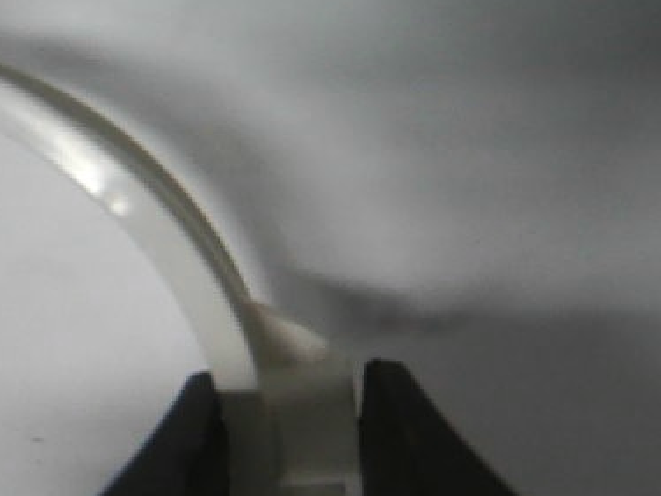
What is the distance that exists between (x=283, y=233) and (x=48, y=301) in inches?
1.64

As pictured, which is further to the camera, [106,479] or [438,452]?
[106,479]

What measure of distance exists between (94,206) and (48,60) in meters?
0.026

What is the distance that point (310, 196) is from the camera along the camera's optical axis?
14.0 centimetres

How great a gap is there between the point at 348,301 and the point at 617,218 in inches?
1.72

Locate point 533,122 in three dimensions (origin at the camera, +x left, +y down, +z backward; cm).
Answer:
(-3.1, -1.9, -13.5)

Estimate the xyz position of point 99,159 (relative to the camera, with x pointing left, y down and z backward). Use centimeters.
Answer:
(2.9, -1.1, -10.7)

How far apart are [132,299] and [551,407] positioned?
70mm

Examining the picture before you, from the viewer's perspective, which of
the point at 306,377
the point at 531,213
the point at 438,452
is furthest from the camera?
the point at 531,213

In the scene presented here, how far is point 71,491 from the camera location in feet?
0.490

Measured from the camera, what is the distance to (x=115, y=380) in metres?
0.144

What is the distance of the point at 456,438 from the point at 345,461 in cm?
2.7

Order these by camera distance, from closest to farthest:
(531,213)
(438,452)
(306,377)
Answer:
(438,452) < (306,377) < (531,213)

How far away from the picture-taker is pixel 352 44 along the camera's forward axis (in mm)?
135

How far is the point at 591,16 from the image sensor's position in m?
0.131

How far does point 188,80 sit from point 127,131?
0.013 m

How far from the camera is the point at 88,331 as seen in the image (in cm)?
14.4

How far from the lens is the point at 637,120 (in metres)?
0.133

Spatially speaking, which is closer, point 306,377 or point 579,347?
point 306,377

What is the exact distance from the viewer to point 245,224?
0.142 m

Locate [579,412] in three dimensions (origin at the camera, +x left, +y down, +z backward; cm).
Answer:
(-4.0, 2.6, -14.2)

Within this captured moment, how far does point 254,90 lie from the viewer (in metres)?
0.138

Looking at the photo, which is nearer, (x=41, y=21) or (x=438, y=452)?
(x=438, y=452)
